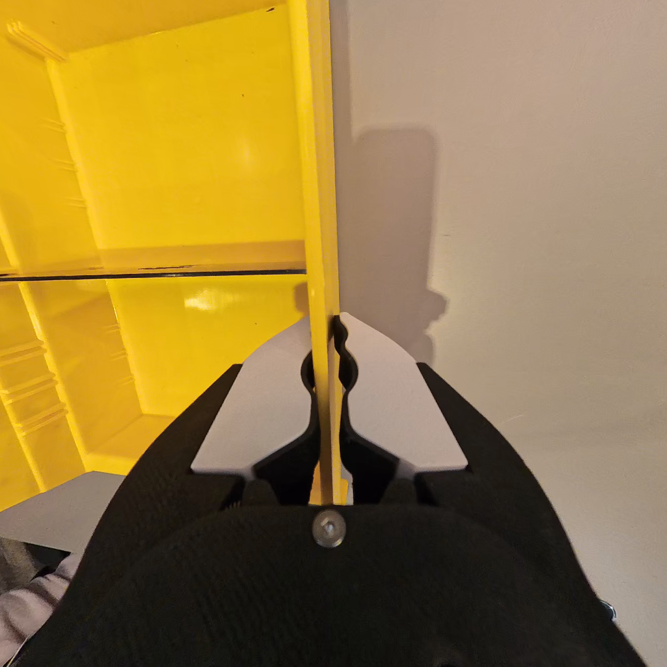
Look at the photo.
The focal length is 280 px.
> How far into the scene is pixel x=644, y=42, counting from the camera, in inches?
About 5.0 inches.
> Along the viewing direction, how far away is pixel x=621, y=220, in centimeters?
About 14.7 centimeters.
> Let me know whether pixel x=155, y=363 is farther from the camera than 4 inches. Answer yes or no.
Yes.
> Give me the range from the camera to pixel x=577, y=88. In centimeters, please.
About 13.5 centimeters.
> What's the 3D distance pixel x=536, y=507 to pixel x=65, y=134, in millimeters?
About 298 millimeters.
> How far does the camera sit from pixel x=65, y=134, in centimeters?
About 18.2 centimeters.
